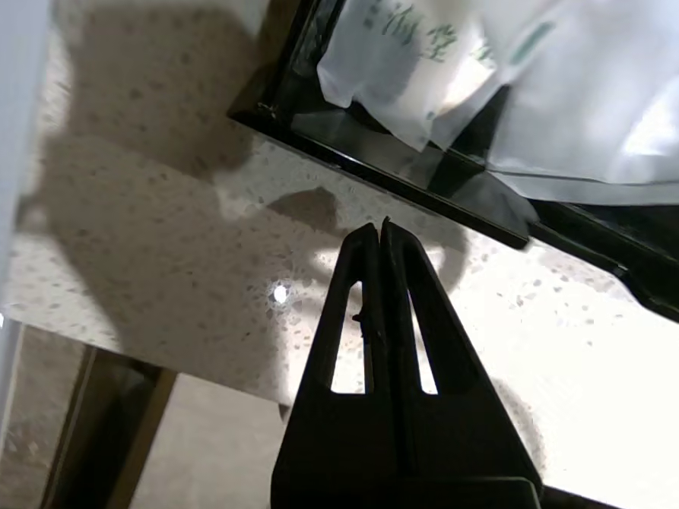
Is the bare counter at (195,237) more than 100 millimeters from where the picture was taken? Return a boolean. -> true
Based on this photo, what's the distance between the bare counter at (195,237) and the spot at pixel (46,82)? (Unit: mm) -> around 66 millimeters
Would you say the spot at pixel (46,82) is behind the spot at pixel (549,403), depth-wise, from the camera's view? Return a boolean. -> false
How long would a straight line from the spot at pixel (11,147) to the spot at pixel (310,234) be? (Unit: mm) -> around 103 millimeters
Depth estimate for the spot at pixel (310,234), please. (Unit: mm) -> around 181 millimeters
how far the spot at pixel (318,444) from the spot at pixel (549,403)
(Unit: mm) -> around 190 millimeters
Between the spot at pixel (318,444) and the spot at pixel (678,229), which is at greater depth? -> the spot at pixel (678,229)
